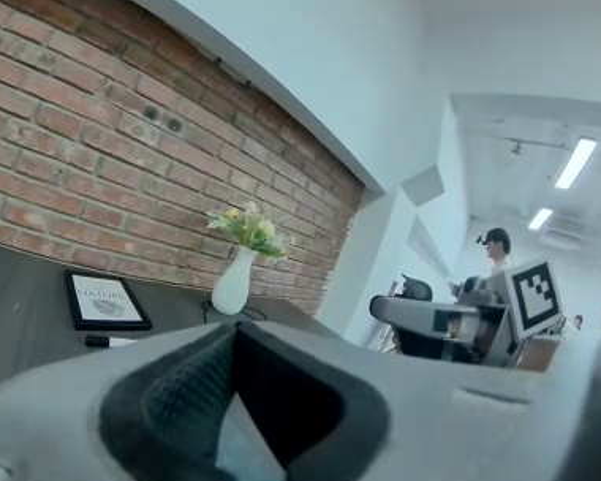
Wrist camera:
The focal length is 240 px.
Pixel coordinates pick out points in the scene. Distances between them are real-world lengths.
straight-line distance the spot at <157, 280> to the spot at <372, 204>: 44.4 inches
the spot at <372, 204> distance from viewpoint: 52.6 inches
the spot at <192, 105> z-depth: 21.2 inches
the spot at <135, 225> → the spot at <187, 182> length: 7.4 inches
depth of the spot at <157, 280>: 24.3 inches
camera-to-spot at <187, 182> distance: 23.6 inches
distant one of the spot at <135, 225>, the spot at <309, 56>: The spot at <309, 56>
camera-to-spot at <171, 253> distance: 24.7 inches
